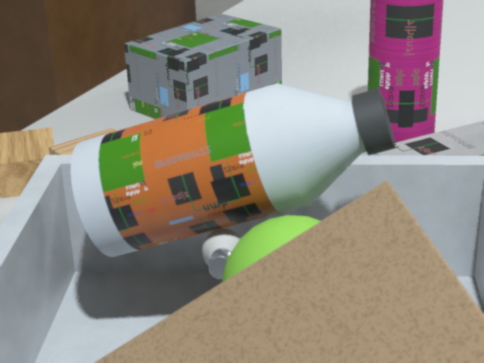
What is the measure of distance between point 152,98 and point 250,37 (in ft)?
0.319

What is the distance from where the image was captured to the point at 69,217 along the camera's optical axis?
20.84 inches

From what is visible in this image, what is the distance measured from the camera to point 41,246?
0.478 meters

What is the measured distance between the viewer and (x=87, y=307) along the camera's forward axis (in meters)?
0.512

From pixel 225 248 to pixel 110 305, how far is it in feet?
0.349

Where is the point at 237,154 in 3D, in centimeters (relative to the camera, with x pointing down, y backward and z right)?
(-1.2, -41.8, -0.2)

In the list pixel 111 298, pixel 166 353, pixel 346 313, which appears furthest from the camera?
pixel 111 298

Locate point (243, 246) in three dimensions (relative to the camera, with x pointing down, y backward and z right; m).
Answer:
(0.029, -0.400, 0.001)

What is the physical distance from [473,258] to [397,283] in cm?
28.5

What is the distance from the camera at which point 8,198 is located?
0.642 metres

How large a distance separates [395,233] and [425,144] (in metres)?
0.425

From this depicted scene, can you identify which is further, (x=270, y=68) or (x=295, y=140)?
(x=270, y=68)

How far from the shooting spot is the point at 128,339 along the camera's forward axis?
19.04 inches

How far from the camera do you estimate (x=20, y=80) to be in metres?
2.109

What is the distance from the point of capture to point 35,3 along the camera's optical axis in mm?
1994

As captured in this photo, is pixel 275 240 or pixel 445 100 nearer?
pixel 275 240

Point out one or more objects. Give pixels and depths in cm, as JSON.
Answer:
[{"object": "bottle", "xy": [221, 164], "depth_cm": 42.0}, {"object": "bulb", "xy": [218, 249], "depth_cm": 43.7}]

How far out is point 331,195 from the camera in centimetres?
51.0
